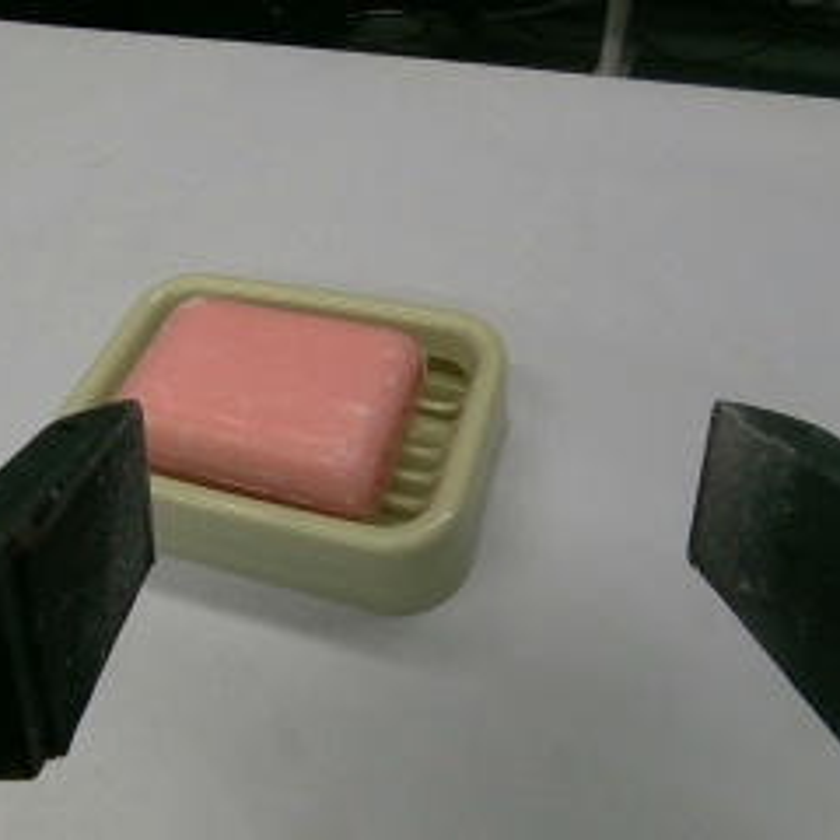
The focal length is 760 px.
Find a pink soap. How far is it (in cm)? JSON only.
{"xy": [274, 390], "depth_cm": 20.2}
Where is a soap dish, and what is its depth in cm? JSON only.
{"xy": [390, 565], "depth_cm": 18.8}
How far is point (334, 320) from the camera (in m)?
0.22
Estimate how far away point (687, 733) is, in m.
0.18
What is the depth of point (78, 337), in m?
0.29
